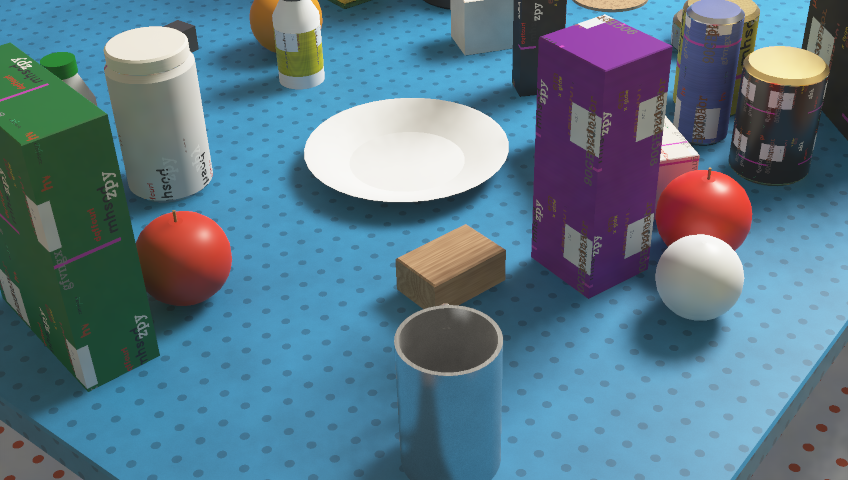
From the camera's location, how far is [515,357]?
0.839 m

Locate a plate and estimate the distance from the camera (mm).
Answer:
(406, 150), 1087 mm

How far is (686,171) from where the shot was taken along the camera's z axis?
96.1cm

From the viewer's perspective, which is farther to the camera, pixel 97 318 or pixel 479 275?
pixel 479 275

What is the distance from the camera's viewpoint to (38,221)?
736 mm

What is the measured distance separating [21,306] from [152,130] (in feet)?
0.649

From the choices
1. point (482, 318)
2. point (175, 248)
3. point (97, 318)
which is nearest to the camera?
point (482, 318)

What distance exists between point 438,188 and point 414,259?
149 millimetres

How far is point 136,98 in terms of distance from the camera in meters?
0.960

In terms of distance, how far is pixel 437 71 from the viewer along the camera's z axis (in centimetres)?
123.4

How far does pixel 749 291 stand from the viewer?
897 mm

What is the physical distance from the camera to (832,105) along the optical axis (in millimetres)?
1111

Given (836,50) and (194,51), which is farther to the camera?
(194,51)

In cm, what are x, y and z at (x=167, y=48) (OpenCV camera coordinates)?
(-22.3, -16.6, 96.2)

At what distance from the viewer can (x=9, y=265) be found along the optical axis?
2.788 ft

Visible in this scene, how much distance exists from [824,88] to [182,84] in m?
0.565

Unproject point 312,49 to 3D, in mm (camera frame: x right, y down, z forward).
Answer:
(-120, -204, 1187)

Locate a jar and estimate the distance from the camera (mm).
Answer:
[158, 113], 970 mm

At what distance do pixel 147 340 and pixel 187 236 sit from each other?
0.087 meters
